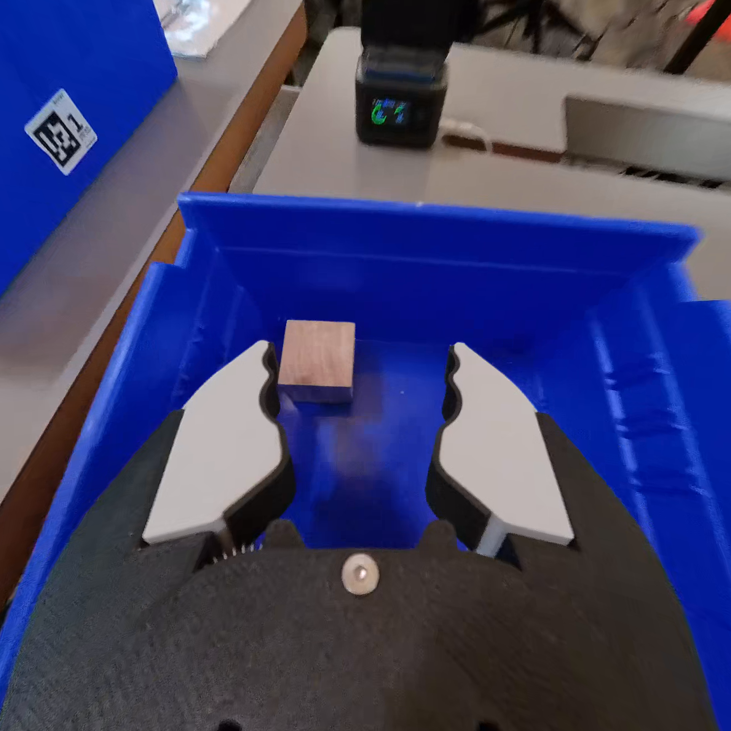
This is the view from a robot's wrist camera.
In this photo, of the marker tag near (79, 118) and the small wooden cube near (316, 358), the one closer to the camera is the small wooden cube.
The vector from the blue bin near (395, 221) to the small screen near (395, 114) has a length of 20 cm.
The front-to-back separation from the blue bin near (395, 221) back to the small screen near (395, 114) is 13 cm.
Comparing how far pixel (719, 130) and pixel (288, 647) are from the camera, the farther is pixel (719, 130).
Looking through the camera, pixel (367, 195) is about 27 cm away.
